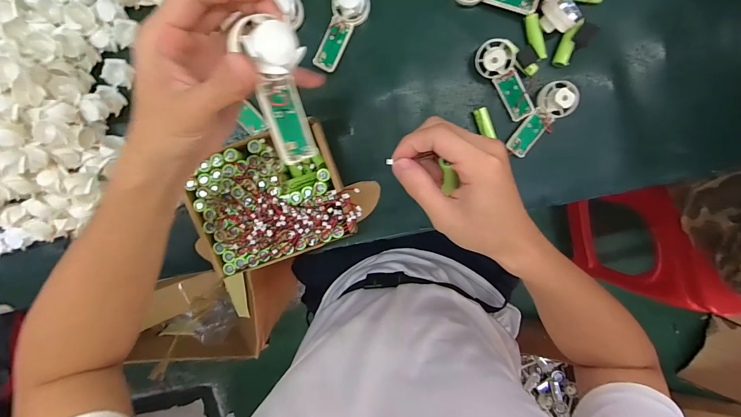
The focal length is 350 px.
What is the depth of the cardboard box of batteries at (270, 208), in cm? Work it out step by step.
Opposite edges: (202, 247), (378, 184)
Actual size ≈ 21.7 cm
Size in pixels = sqrt((378 - 202)^2 + (247 - 184)^2) = 187 px
Distance = focal length * actual size / size in pixels = 350 * 21.7 / 187 = 40.6 cm
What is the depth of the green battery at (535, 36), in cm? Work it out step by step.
Opposite edges: (529, 14), (540, 59)
Actual size ≈ 5.2 cm
Size in pixels = sqrt((540 - 529)^2 + (59 - 14)^2) = 46 px
Distance = focal length * actual size / size in pixels = 350 * 5.2 / 46 = 39.6 cm
